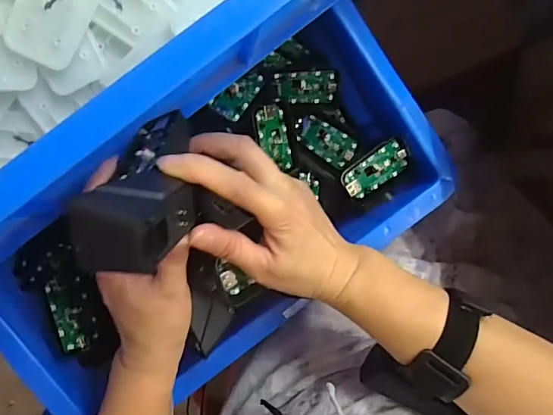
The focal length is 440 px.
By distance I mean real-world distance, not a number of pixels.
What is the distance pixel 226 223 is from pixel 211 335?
0.11 m

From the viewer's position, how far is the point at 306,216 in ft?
0.94

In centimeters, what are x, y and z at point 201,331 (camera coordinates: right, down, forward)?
(-5.5, 9.1, 32.3)

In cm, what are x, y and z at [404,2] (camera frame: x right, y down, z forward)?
(18.9, -30.2, 64.7)

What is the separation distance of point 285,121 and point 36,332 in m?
0.28

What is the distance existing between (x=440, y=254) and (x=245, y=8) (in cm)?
33.0

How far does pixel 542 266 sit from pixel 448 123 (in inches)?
8.59

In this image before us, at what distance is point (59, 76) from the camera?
300 mm

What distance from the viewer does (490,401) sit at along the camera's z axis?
272 mm

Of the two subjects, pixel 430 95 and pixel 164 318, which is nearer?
pixel 164 318

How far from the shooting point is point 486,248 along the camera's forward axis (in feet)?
1.71

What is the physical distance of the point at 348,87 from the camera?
0.43m

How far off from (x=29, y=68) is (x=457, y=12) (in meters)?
0.56

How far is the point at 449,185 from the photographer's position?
0.39 metres

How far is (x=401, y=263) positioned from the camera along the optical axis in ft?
1.39

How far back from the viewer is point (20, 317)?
361 millimetres

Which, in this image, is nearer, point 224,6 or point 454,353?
point 224,6

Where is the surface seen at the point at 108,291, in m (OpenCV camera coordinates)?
(-0.110, 0.055, 0.287)

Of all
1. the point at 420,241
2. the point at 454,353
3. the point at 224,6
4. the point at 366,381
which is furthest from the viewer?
the point at 420,241

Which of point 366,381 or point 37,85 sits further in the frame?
point 366,381

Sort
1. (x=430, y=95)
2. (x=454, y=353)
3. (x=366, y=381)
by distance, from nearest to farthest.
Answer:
(x=454, y=353) → (x=366, y=381) → (x=430, y=95)

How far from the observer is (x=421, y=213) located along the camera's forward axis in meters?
0.39
